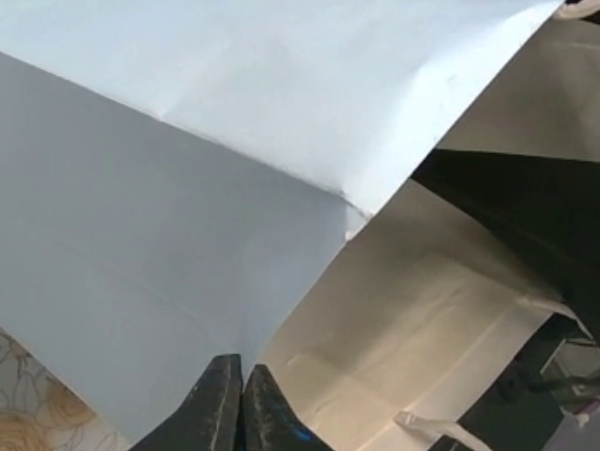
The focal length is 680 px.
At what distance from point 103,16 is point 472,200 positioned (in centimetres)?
14.1

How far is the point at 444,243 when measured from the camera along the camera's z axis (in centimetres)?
27.3

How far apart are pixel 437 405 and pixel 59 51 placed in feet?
0.493

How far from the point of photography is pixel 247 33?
5.75 inches

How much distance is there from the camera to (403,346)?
0.235 m

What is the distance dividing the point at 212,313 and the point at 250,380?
0.024 m

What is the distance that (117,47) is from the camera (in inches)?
6.09

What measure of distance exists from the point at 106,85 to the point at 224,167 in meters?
0.035

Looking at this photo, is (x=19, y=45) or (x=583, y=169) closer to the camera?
(x=19, y=45)

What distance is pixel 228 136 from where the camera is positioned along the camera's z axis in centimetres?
13.1

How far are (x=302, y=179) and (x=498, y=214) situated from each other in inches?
5.31

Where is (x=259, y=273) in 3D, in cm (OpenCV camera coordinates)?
(-0.8, 1.0, 13.5)

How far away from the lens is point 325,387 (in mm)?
224

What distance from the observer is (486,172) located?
25.9cm

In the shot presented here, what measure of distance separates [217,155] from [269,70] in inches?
0.89

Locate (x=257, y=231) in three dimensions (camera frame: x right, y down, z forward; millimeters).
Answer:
(-8, 1, 133)

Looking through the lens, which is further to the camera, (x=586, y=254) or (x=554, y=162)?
(x=554, y=162)

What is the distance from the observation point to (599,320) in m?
0.220

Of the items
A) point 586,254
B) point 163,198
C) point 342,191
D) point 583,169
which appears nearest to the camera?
point 342,191

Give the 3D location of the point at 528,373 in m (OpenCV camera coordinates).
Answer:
(0.180, 0.118, 0.542)

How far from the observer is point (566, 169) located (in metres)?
0.262

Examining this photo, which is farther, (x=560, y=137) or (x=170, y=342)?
(x=560, y=137)

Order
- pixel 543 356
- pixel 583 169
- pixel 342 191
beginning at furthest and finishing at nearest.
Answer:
pixel 543 356
pixel 583 169
pixel 342 191
